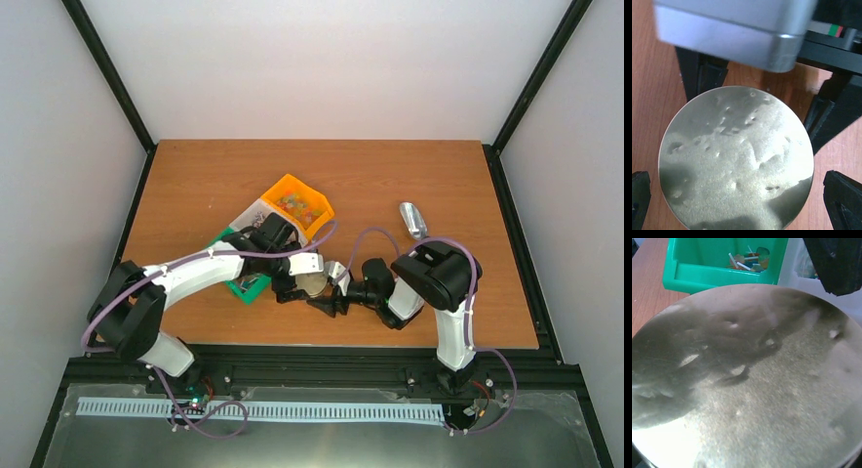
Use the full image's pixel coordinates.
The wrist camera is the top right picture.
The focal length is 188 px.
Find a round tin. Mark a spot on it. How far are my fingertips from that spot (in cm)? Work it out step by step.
Where the fingertips would meet: at (737, 183), depth ~ 9.5 cm
Round tin: at (737, 158), depth ~ 10.0 cm
Ahead = object depth - fingertip depth = 10.0 - 9.5 = 0.5 cm
Right of the fingertips ~ 0.0 cm
Down from the fingertips ~ -1.2 cm
Total distance = sqrt(ahead**2 + right**2 + down**2) = sqrt(0.5**2 + 0.0**2 + (-1.2)**2) = 1.3 cm
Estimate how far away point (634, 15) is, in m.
0.19
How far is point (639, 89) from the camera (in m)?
0.18
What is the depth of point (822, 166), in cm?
15.9
